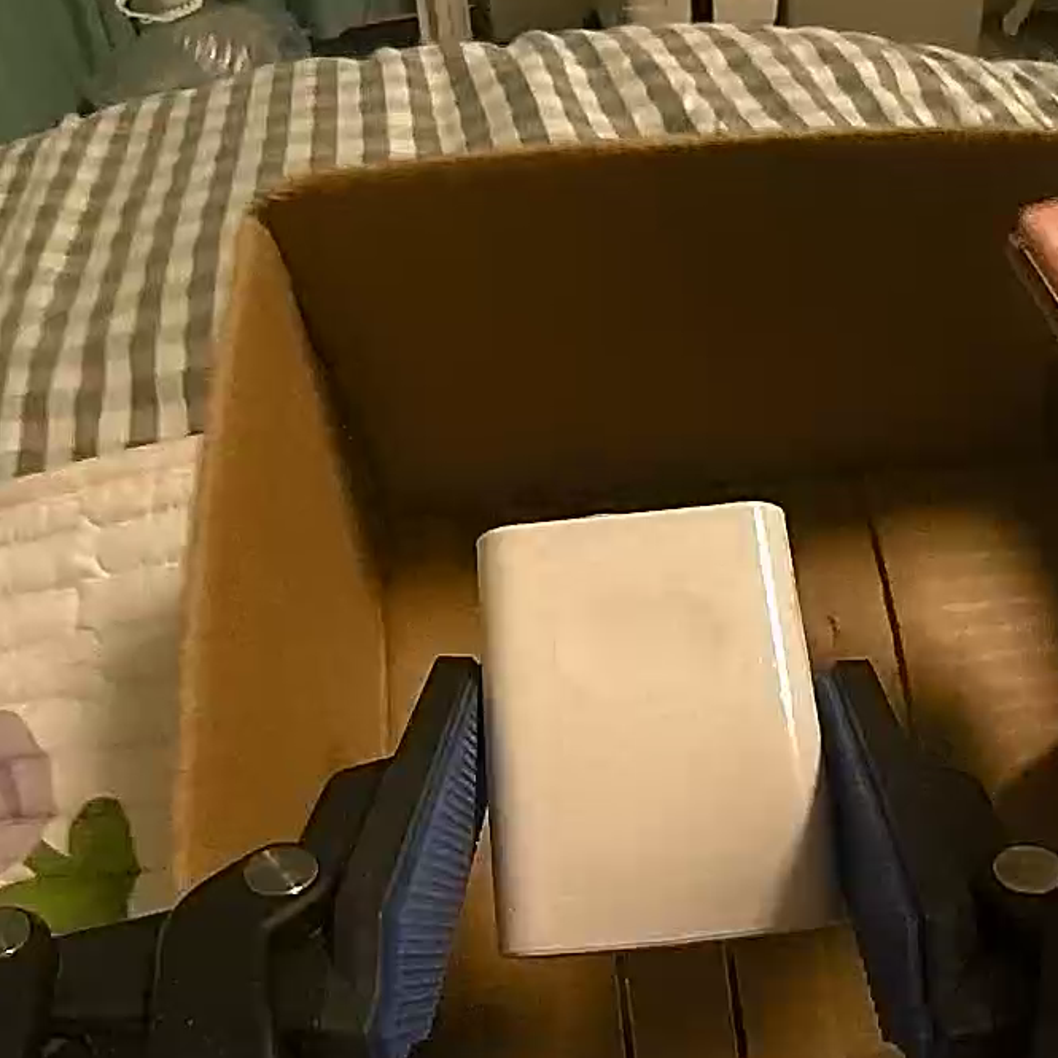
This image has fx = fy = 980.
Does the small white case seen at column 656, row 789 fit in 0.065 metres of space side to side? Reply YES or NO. YES
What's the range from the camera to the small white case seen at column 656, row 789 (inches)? The distance from the camera to the small white case seen at column 656, row 789 is 4.0 inches.
